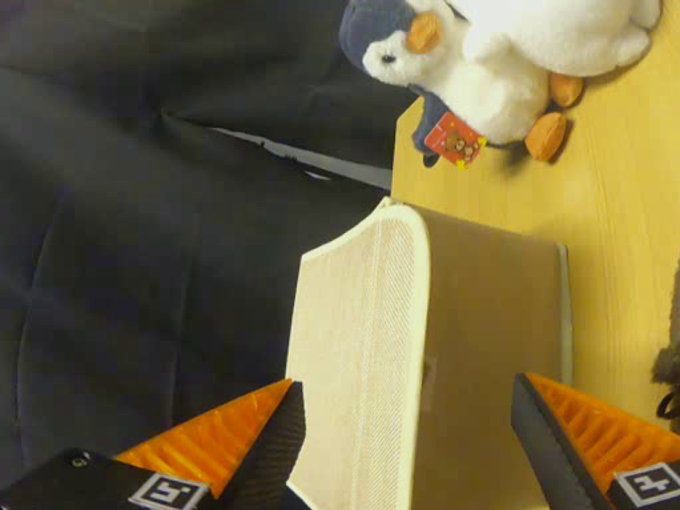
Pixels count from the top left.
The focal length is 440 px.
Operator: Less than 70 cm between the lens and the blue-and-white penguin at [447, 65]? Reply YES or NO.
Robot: YES.
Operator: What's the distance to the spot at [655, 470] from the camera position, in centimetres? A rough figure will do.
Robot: 6 cm.
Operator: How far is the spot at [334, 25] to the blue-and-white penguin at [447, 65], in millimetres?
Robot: 435 mm.
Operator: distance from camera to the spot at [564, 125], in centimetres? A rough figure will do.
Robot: 34 cm.
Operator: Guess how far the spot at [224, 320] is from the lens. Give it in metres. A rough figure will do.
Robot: 0.95 m.
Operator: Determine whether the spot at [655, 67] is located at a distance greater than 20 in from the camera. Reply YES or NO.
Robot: NO.
